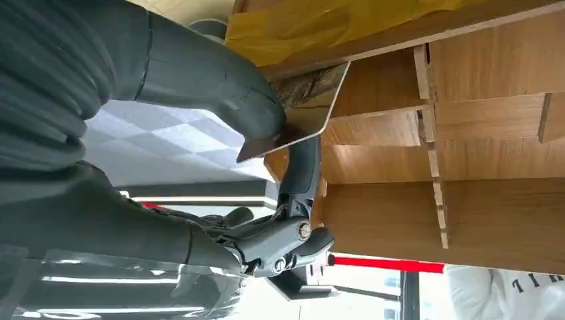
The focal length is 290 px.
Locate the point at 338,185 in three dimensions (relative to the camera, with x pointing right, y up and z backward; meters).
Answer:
(0.055, -0.023, -0.287)

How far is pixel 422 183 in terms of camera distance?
0.810 ft

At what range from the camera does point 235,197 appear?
140.75 inches

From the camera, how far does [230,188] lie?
11.883 ft

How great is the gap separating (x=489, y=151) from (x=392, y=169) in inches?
2.79

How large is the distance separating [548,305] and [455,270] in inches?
8.24

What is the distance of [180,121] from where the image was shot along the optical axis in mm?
2228

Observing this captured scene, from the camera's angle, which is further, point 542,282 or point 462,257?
point 542,282

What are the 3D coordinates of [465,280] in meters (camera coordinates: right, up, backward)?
(0.540, -0.350, -0.845)

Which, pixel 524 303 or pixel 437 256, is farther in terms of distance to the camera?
pixel 524 303

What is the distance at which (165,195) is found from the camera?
3653 mm

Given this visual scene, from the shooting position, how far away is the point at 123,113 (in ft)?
7.128

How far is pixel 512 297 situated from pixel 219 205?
3.116m

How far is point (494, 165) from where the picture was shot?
20.6cm

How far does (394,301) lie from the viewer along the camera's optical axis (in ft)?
11.608

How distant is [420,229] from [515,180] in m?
0.076

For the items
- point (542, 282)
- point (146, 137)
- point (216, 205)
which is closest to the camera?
point (542, 282)
